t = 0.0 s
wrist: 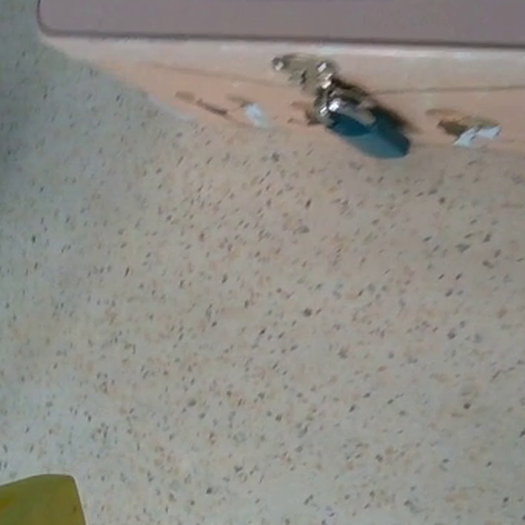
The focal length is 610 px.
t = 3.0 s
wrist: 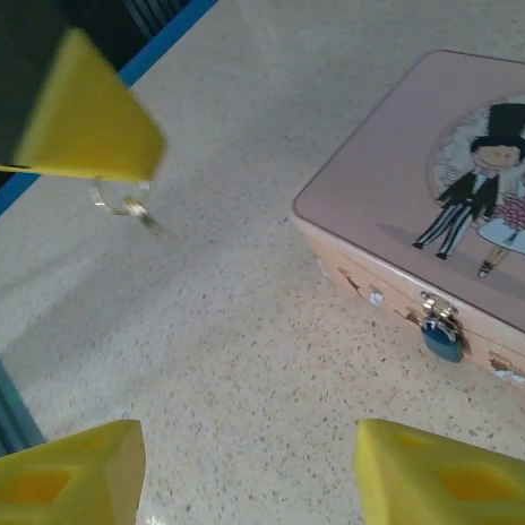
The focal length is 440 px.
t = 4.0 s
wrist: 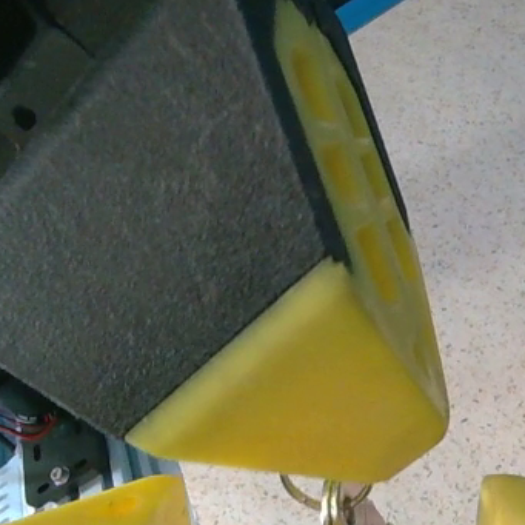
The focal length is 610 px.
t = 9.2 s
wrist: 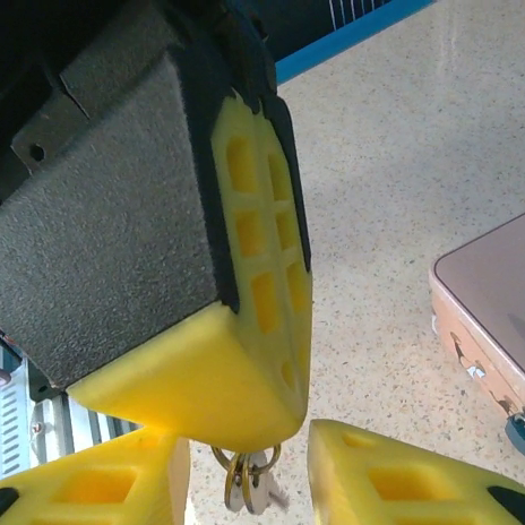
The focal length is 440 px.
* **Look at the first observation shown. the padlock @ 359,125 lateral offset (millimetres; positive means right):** 11
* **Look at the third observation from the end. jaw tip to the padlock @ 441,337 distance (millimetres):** 218
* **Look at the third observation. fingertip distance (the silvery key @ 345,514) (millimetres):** 3
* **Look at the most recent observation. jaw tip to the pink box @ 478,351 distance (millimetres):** 281
